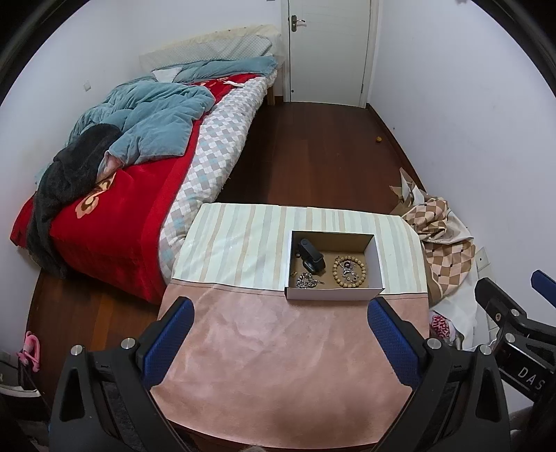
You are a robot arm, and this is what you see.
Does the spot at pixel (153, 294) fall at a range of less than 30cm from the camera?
no
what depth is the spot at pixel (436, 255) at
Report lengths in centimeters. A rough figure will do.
72cm
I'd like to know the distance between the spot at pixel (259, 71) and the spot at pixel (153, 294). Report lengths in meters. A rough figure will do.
1.62m
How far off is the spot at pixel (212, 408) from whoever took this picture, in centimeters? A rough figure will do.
28cm
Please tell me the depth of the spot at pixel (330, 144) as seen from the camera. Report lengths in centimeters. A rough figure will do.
148cm
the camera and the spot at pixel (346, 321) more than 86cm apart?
no
